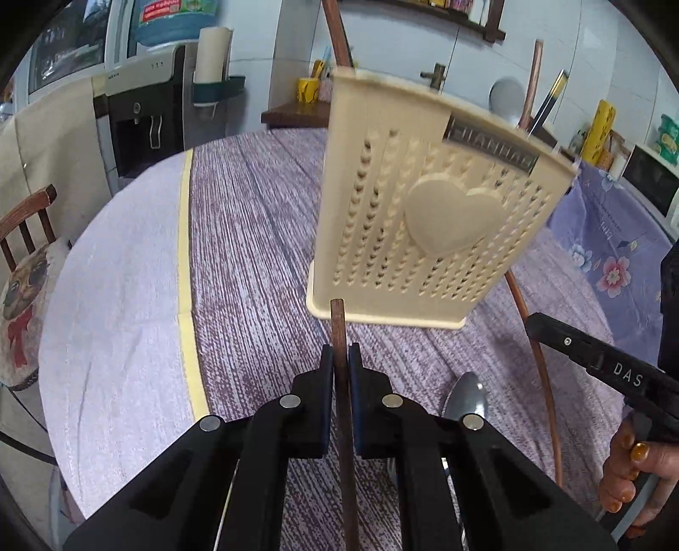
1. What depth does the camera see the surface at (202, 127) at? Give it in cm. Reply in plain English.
The camera is 59.1 cm from the surface at (202, 127).
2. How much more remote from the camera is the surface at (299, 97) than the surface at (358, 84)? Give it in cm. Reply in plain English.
Something like 73.7 cm.
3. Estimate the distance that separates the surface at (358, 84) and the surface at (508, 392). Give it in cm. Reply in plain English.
Straight line: 21.9 cm.
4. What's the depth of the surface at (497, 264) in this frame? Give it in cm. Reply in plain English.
I'd say 14.5 cm.
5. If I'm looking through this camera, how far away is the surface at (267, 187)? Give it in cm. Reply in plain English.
The depth is 29.3 cm.
